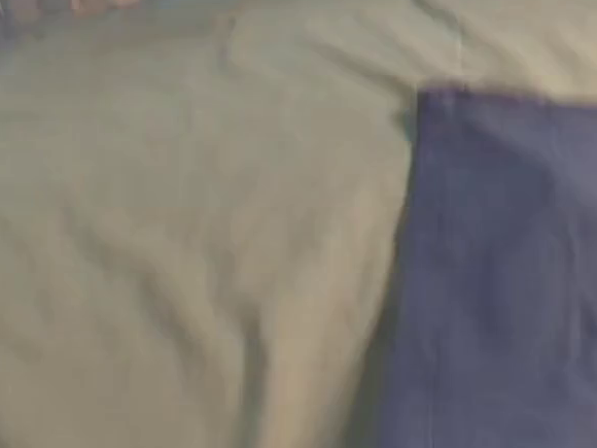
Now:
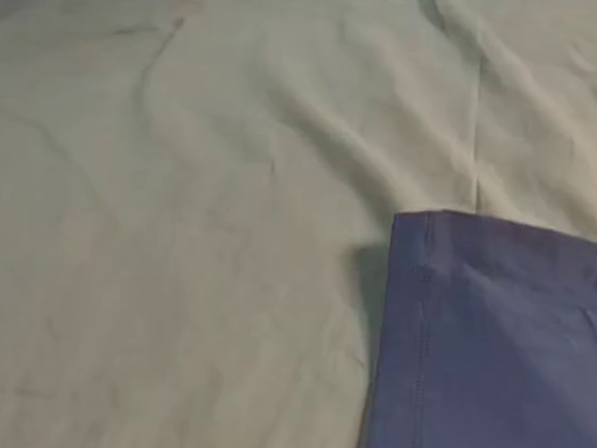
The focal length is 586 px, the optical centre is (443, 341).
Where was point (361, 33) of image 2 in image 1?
[382, 20]
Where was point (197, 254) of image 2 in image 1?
[310, 120]
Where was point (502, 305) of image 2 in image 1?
[497, 125]
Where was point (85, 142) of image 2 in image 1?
[204, 83]
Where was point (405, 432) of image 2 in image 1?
[451, 170]
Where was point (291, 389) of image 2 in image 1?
[384, 162]
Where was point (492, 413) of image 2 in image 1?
[497, 162]
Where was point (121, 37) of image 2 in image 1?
[199, 33]
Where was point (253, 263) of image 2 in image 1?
[347, 120]
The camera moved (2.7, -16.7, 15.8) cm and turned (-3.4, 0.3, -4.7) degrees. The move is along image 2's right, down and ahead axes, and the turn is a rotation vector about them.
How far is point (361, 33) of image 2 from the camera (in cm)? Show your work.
Match in image 1: (382, 20)
Lens distortion: too large to triangulate
Depth by eye ≈ 45.9 cm
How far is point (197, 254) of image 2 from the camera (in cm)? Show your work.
Match in image 1: (310, 120)
Lens distortion: too large to triangulate
Depth by eye ≈ 26.6 cm
